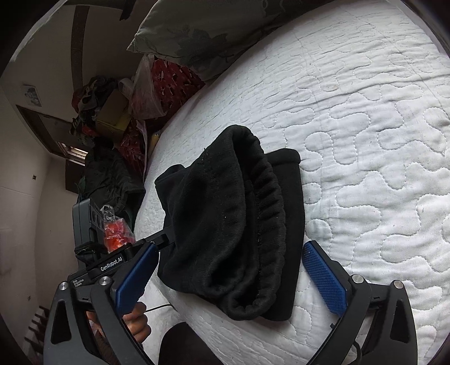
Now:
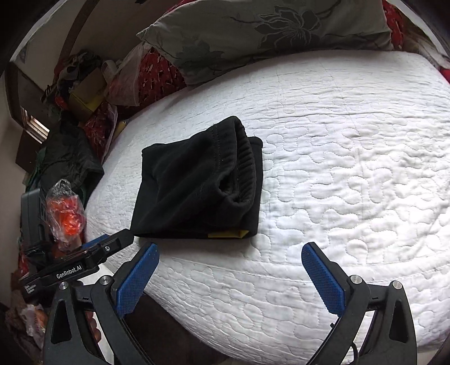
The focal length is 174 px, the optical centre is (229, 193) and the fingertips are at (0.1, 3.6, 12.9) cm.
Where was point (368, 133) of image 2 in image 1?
out of view
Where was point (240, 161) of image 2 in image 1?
[261, 204]
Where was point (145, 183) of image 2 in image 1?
[167, 219]
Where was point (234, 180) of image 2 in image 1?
[252, 244]
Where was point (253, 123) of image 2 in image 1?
[280, 118]
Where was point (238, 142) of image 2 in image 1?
[250, 173]
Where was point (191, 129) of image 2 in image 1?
[209, 138]
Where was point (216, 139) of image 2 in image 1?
[210, 178]
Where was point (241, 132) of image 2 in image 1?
[254, 149]
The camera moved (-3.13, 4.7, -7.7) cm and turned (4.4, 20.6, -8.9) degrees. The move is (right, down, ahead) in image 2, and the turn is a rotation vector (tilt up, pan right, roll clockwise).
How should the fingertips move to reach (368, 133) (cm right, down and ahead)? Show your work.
Same point in image 1: out of view, so can't triangulate
Depth ≈ 14.2 cm
Right of the camera ≈ 16.0 cm
Down from the camera ≈ -6.8 cm
From the fingertips = (right, down, depth) − fingertips = (16.0, -6.8, 14.2) − (0.1, 3.6, 12.9) = (15.9, -10.4, 1.3) cm
Between the fingers? no
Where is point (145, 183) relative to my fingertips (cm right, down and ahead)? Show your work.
Same point in image 1: (167, 219)
Lens distortion: small
With the camera's turn undone = (167, 219) rotated by (-4.4, -20.6, 8.9) degrees = (75, 223)
Shift in x = 75 − 145 = -70 px
Pixels from centre = 75 − 229 = -154 px
Depth = (focal length × move right − pixels from centre × move ahead) / shift = (174 × (-3.13) − (-154) × (-7.7)) / (-70) = (-544.62 − 1185.8) / (-70) = -1730.42 / (-70) = 24.7 cm
Right of the camera ≈ -13.1 cm
Down from the camera ≈ -1.5 cm
From the fingertips = (right, down, depth) − fingertips = (-13.1, -1.5, 24.7) − (0.1, 3.6, 12.9) = (-13.2, -5.1, 11.8) cm
Between the fingers? no
